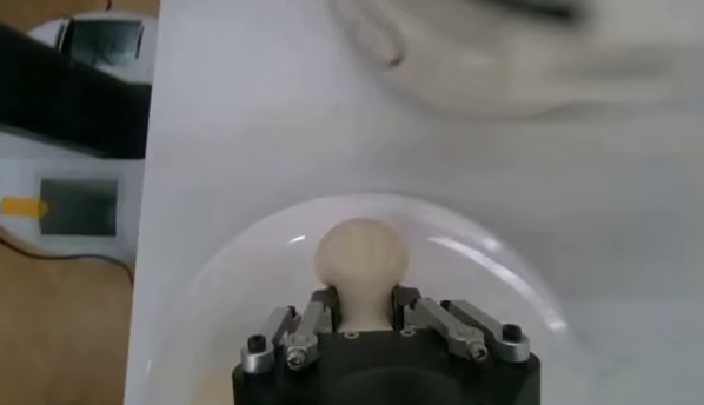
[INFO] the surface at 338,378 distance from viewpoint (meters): 0.136
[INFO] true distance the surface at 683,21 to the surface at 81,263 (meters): 1.221
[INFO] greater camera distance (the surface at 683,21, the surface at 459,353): surface at 683,21
